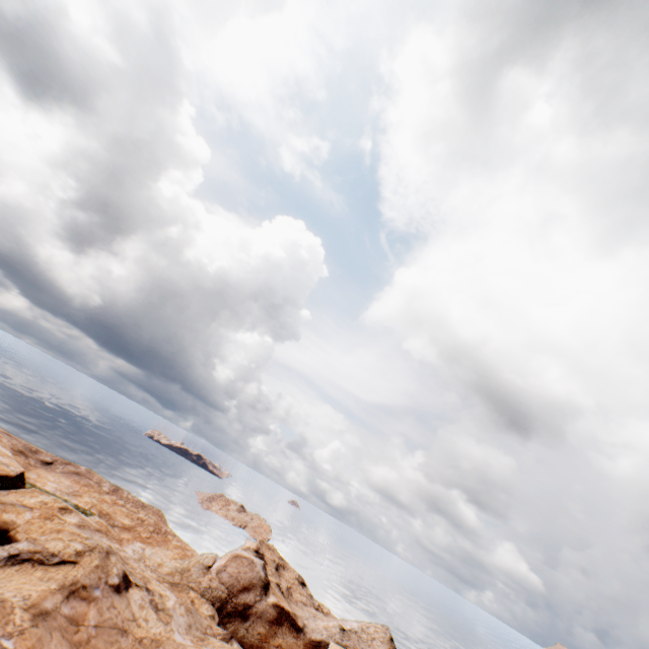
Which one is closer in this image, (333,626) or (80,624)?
(80,624)

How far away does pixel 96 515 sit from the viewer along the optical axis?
119ft

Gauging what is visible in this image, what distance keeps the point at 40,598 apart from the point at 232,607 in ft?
82.4

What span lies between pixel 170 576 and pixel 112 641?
19.0 meters

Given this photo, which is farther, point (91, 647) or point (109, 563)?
point (109, 563)

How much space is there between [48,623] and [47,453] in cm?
3384

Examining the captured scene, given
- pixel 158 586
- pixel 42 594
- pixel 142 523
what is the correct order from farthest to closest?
pixel 142 523 → pixel 158 586 → pixel 42 594

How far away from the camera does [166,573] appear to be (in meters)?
34.4

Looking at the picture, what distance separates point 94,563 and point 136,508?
26.6m

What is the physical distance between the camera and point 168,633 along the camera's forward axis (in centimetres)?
2188

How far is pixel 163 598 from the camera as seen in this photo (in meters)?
25.6

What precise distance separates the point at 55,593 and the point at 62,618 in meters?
1.18

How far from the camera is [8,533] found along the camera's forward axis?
63.3 feet

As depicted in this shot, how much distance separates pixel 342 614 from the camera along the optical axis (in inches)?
2977

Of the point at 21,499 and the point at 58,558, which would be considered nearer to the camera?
the point at 58,558

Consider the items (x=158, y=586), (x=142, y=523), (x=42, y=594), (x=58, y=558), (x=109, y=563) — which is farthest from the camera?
(x=142, y=523)

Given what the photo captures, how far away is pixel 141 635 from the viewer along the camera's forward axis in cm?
2031

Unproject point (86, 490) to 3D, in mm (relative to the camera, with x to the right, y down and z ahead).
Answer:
(-28648, 19974, 39094)

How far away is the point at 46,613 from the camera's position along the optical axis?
49.0ft

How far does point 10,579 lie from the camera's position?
16906mm

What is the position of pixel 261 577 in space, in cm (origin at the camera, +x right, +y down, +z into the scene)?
(-714, 2851, 3656)

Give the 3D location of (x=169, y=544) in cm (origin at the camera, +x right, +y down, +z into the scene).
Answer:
(-1981, 2812, 4156)

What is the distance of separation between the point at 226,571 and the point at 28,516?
2327 cm
